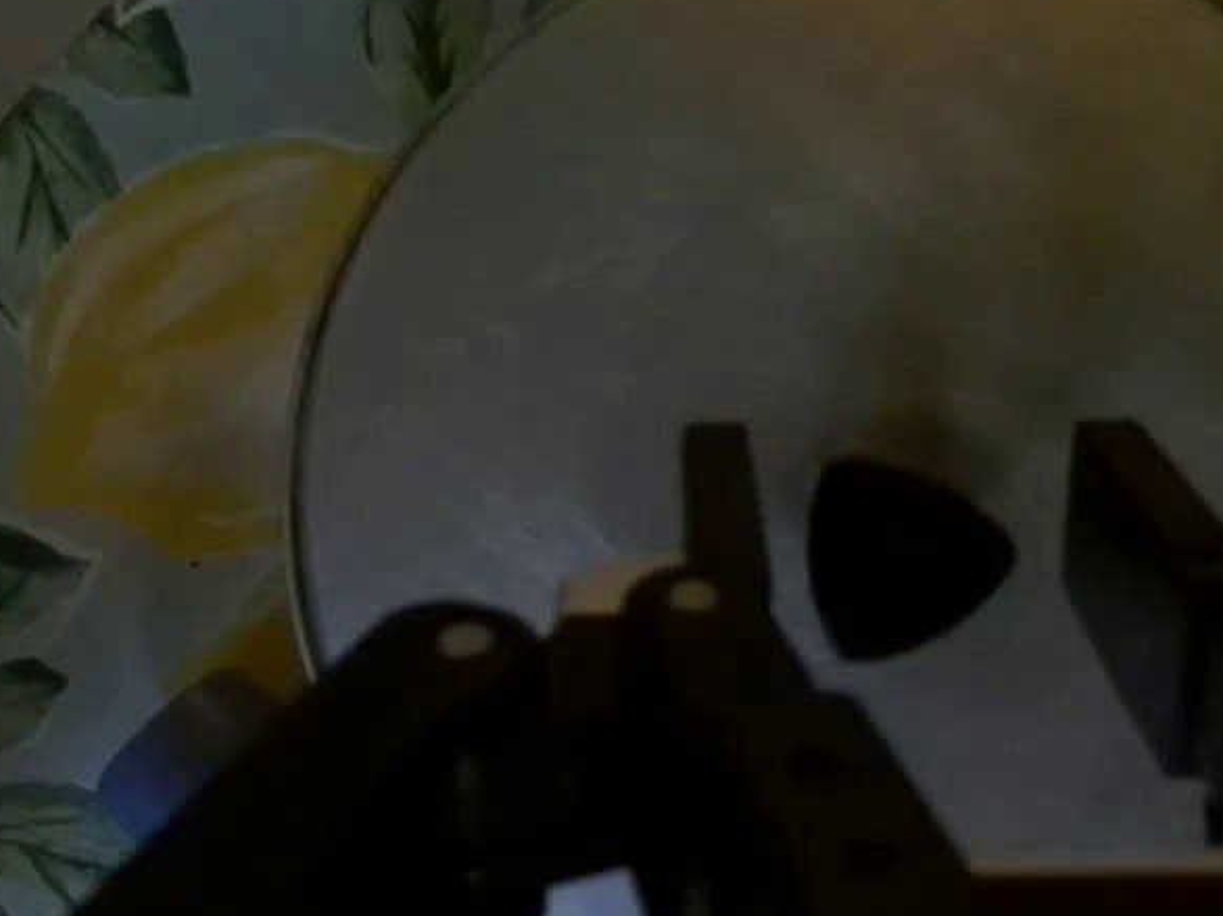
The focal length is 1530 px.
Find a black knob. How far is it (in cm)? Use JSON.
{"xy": [898, 558], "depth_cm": 17.6}
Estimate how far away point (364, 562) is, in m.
0.188
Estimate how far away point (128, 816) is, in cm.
25.3
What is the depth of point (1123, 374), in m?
0.175
